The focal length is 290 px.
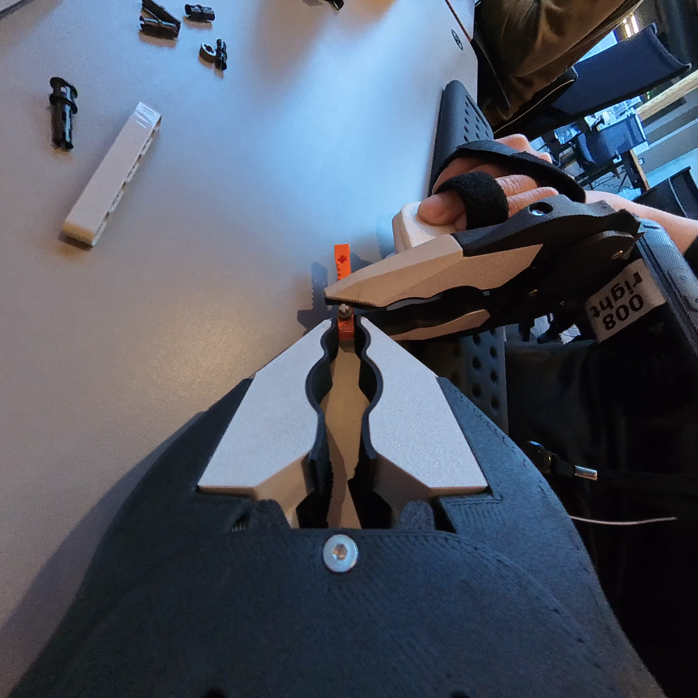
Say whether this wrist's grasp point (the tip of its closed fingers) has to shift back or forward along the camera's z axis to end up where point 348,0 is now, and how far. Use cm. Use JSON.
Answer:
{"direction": "forward", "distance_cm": 12.9}

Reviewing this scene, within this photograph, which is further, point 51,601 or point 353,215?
point 353,215

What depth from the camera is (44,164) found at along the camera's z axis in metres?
0.101

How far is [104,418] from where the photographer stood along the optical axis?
0.309 ft

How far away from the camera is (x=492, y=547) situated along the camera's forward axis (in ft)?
0.178

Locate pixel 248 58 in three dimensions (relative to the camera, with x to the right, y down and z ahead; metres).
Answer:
(-0.061, -0.176, 0.177)

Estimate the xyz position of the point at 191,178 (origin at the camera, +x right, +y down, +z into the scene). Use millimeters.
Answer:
(-72, -78, 134)

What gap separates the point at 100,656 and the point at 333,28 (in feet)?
1.249

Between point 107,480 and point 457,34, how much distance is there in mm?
776

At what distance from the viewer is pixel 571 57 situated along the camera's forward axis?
82.1 centimetres

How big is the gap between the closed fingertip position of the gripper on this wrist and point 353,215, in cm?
9.3

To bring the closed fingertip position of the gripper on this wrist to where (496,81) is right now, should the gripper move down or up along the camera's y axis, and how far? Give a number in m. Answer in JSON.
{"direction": "up", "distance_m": 0.750}

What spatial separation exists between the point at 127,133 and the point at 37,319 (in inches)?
3.13

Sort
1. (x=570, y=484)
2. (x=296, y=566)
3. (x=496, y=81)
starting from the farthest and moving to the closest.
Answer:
(x=496, y=81) → (x=570, y=484) → (x=296, y=566)

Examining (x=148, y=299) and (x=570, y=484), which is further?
(x=570, y=484)

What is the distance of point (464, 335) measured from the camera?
7.90 inches

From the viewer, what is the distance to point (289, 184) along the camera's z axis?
0.172m

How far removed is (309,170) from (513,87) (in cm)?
111.3

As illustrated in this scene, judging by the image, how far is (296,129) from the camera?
18.8 cm

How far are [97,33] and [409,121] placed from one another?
0.263 metres

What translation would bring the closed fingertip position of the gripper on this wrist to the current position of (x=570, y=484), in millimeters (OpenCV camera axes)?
(196, 134, 106)

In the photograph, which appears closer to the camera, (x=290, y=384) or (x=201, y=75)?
(x=290, y=384)

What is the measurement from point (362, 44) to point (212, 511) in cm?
39.0

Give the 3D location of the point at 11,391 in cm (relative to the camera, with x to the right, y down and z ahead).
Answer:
(-9.6, 1.2, 8.3)

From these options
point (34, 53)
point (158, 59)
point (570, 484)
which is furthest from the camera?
point (570, 484)

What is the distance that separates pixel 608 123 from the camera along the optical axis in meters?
3.994

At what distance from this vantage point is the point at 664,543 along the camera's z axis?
0.214m
